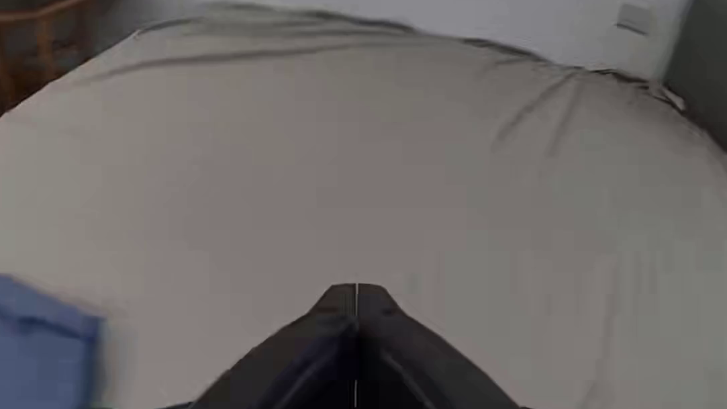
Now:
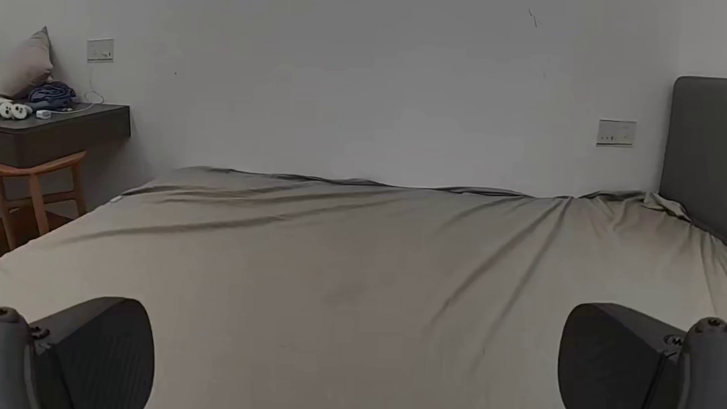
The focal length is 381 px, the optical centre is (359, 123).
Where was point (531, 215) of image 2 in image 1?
[550, 80]
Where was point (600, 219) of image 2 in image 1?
[612, 98]
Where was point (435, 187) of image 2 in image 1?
[458, 37]
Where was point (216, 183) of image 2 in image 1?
[238, 17]
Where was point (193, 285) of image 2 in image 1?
[242, 111]
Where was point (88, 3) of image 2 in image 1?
out of view
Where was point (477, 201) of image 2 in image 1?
[500, 56]
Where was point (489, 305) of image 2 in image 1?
[531, 147]
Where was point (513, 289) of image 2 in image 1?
[548, 136]
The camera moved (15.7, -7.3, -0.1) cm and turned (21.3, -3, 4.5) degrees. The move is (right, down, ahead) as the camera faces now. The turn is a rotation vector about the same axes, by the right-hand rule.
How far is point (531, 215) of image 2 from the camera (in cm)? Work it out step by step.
Match in image 1: (550, 80)
Lens distortion: too large to triangulate
Depth by eye ≈ 113.4 cm
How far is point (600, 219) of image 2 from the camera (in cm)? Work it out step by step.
Match in image 1: (612, 98)
Lens distortion: too large to triangulate
Depth by eye ≈ 108.4 cm
